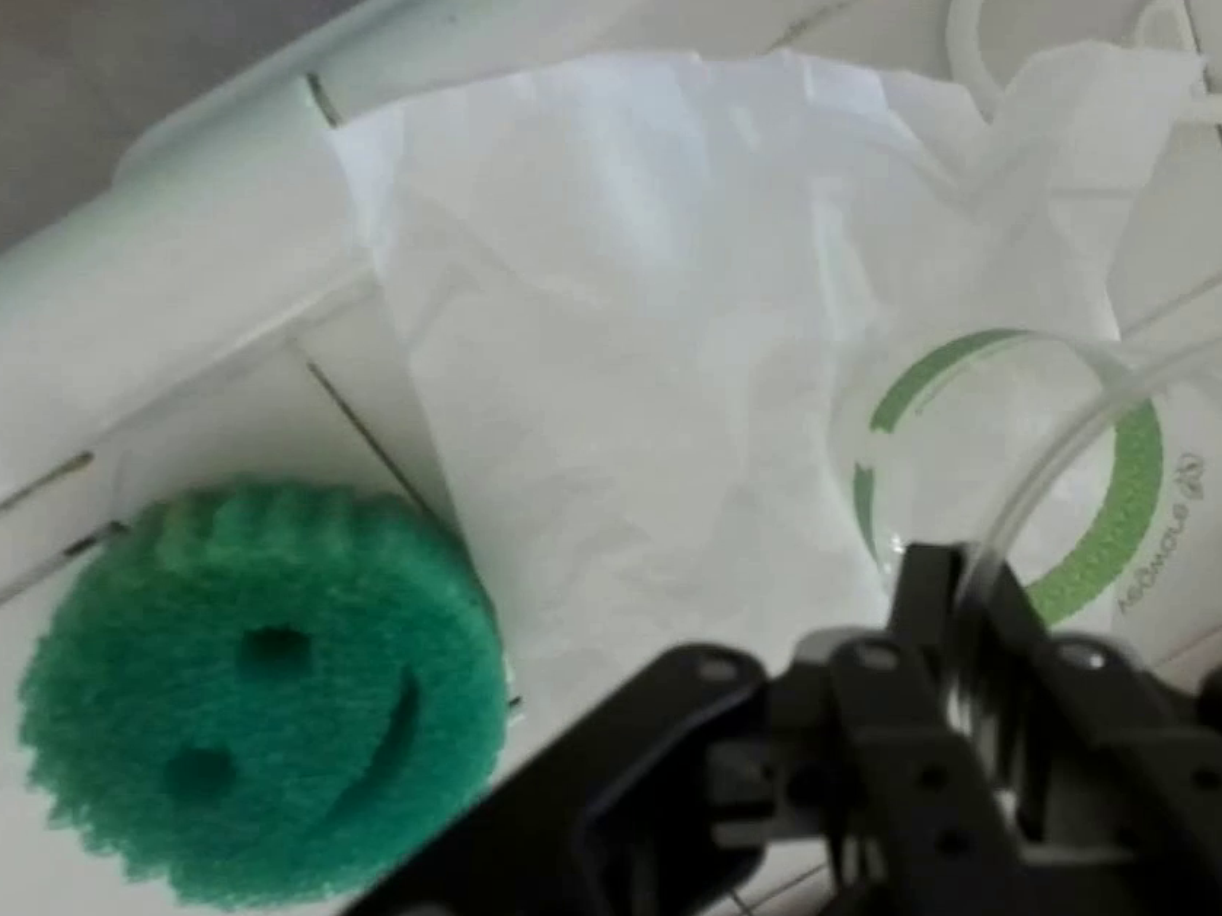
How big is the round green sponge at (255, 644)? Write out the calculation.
Real size ≈ 10.0 cm
Edges: (236, 479), (285, 904)
Apparent size = √((285 - 236)² + (904 - 479)²) = 428 px
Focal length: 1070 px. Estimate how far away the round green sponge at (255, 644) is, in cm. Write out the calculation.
Depth = focal length · real size / apparent size = 1070 · 10.0 / 428 = 25.0 cm
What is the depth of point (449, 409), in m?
0.254
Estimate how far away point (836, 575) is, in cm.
27.8
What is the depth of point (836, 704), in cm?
11.6
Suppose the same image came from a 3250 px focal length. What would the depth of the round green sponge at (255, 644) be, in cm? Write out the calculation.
Depth = focal length · real size / apparent size = 3250 · 10.0 / 428 = 75.9 cm
